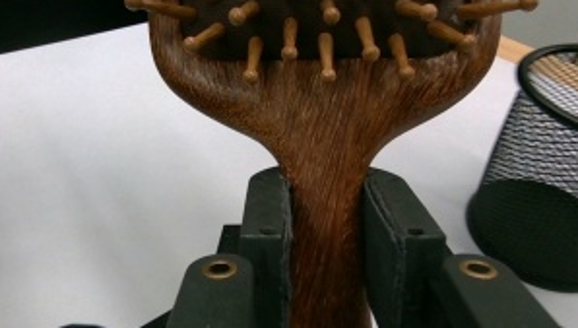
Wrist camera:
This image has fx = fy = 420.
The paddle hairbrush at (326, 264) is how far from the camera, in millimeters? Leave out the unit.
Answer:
87
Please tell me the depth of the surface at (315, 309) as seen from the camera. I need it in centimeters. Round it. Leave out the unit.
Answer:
9
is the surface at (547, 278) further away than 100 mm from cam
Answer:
yep
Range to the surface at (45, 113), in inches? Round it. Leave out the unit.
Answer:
13
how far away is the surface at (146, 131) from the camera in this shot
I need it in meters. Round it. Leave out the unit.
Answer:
0.32
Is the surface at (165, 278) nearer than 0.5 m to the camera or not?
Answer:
yep
